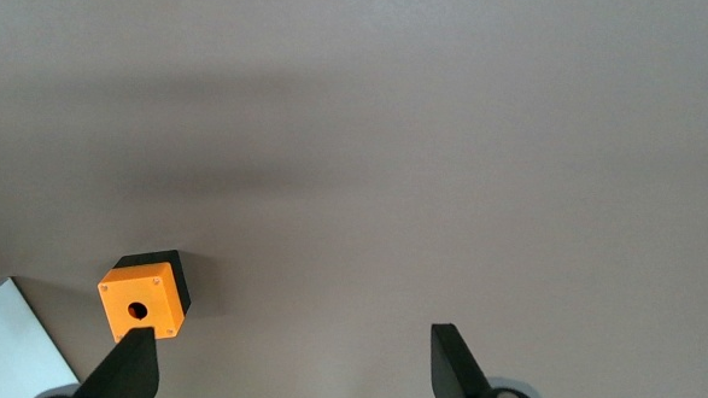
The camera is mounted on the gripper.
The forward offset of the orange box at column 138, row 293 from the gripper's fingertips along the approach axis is 0.33 m.
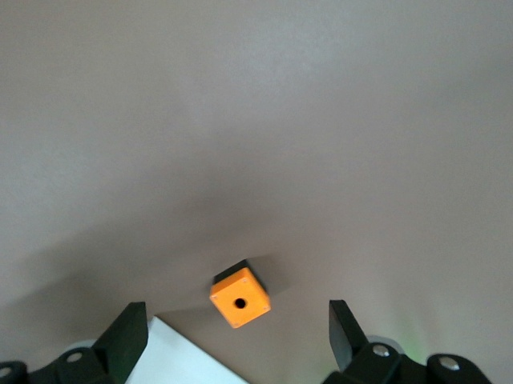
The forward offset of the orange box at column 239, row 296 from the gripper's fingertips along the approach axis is 0.33 m.
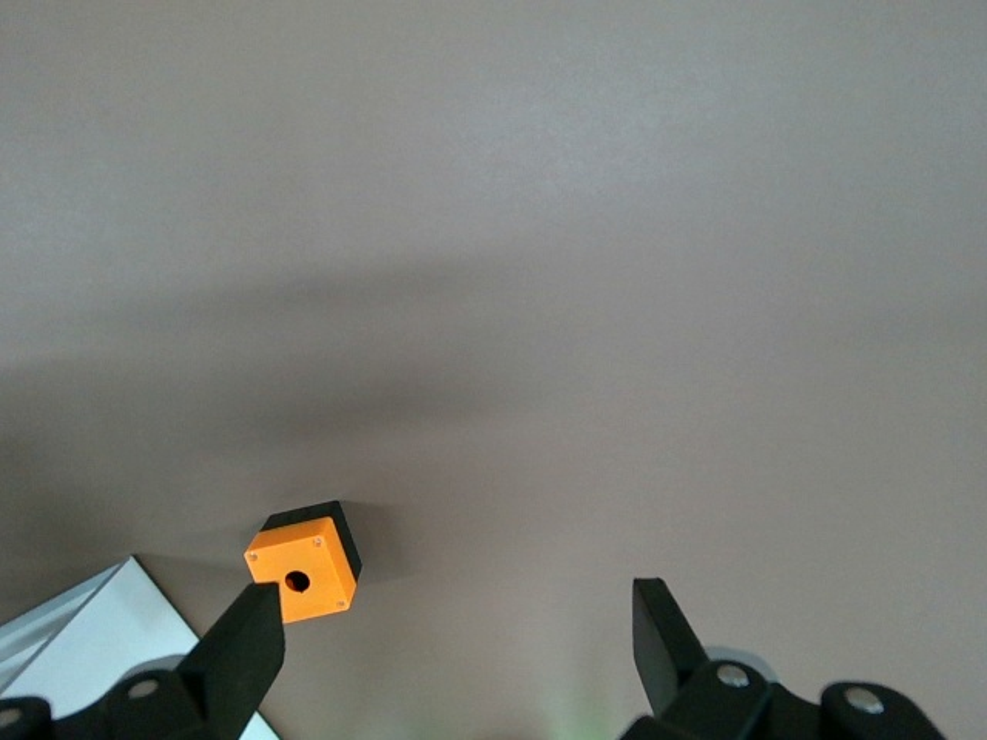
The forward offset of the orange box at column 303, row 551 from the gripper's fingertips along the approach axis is 0.33 m.
